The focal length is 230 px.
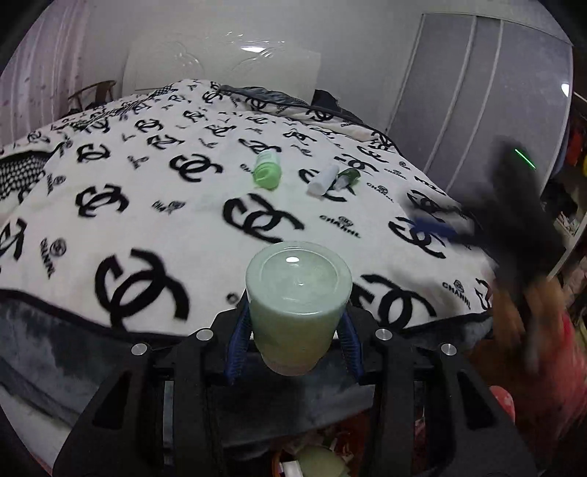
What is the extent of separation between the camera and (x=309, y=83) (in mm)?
1740

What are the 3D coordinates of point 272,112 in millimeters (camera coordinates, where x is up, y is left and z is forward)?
(532, 97, 850)

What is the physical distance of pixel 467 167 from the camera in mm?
1476

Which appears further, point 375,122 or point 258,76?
point 375,122

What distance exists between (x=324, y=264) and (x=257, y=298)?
0.105 ft

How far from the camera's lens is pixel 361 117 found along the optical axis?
2.24 metres

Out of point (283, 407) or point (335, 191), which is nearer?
point (283, 407)

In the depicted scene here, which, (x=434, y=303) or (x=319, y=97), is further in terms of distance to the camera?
(x=319, y=97)

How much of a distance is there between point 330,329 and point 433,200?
0.56m

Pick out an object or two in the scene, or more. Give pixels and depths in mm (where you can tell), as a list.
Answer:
- grey wardrobe (477, 92)
- chair (101, 91)
- white tube (323, 180): 392 mm
- small dark green bottle (349, 175): 445 mm
- pale green jar (298, 301): 82 mm
- green-capped bottle (267, 170): 367 mm

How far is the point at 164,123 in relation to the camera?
572 mm

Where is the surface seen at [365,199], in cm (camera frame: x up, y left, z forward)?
(7.6, -13.8, 42.5)

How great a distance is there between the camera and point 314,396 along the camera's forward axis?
0.510 ft

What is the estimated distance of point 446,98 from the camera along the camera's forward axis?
1539mm

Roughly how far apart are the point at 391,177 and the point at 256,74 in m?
1.73

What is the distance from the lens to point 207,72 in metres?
1.43

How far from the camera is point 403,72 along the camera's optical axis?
1929mm

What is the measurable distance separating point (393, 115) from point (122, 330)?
299.9cm
